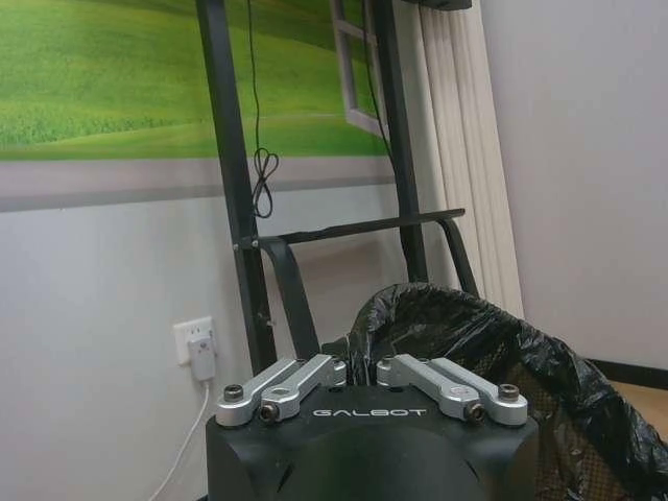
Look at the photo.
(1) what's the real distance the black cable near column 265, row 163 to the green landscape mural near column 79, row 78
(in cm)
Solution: 37.0 centimeters
